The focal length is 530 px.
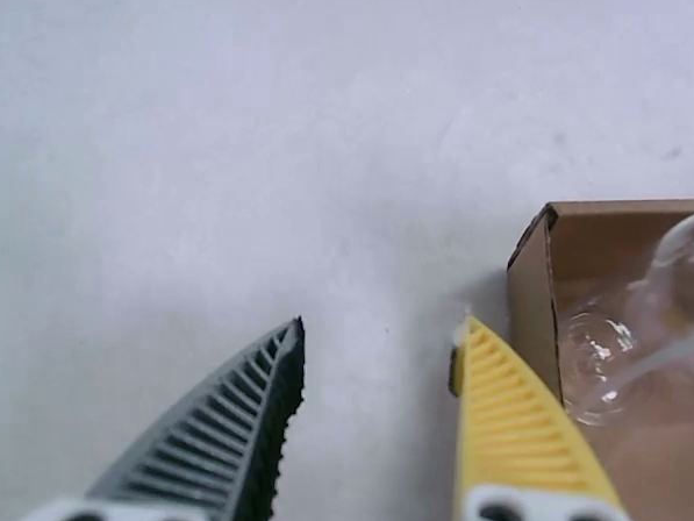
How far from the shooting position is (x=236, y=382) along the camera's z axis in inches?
4.11

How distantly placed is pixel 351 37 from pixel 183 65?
0.251 feet

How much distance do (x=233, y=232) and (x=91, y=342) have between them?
67 mm

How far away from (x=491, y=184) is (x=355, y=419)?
10.7cm

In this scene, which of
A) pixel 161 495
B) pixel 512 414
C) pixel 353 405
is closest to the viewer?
pixel 161 495

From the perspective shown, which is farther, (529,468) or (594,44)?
(594,44)

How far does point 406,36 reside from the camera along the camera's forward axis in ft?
0.783

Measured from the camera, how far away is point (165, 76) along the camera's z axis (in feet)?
0.757

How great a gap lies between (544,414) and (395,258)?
11.1 centimetres

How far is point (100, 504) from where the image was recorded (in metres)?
0.075

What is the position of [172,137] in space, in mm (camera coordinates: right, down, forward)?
(-74, -52, 222)

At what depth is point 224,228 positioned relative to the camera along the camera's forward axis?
8.26 inches

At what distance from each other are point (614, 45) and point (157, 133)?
0.203 metres

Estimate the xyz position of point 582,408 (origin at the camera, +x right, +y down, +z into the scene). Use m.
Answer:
(0.079, 0.049, 0.181)

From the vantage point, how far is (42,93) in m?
0.228

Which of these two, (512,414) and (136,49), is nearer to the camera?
(512,414)

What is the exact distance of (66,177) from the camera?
0.216 meters

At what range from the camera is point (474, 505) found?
0.267 ft

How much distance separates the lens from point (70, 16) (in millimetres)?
239

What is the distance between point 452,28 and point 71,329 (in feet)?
0.672

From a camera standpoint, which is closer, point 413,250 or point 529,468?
point 529,468

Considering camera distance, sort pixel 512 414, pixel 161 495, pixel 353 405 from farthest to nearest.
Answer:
pixel 353 405
pixel 512 414
pixel 161 495

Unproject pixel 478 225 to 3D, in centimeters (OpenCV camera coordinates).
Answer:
(5.2, -1.4, 21.1)
